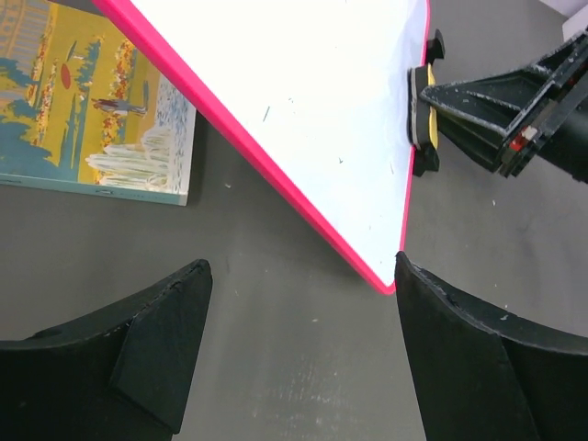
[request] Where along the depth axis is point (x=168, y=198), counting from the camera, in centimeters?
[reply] The distance from the camera to point (x=168, y=198) is 24.1 centimeters.
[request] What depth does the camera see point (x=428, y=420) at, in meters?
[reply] From where the picture was taken, point (x=428, y=420) is about 0.108 meters away.
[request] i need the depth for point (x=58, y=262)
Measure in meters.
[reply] The camera sees point (x=58, y=262) at a depth of 0.216 meters.
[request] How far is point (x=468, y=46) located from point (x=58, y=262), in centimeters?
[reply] The Euclidean distance from point (x=468, y=46) to point (x=58, y=262) measures 49.5 centimeters.
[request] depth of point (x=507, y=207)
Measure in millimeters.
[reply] Measured from the camera, point (x=507, y=207) is 380 millimeters away.
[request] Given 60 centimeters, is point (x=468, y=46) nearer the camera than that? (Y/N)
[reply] Y
